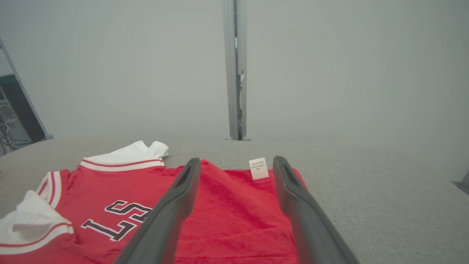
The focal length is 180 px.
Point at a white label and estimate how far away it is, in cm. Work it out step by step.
Position in the image: (258, 165)
Edges: (256, 158), (260, 178)
Apparent size = sqrt((260 - 256)^2 + (178 - 158)^2) = 20 px
True size: about 3.0 cm
Depth = focal length * true size / apparent size = 180 * 3.0 / 20 = 27.0 cm
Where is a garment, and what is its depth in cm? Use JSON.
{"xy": [98, 198], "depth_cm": 25.3}
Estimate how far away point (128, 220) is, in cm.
22.2
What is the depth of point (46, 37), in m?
0.65
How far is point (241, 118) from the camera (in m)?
0.71
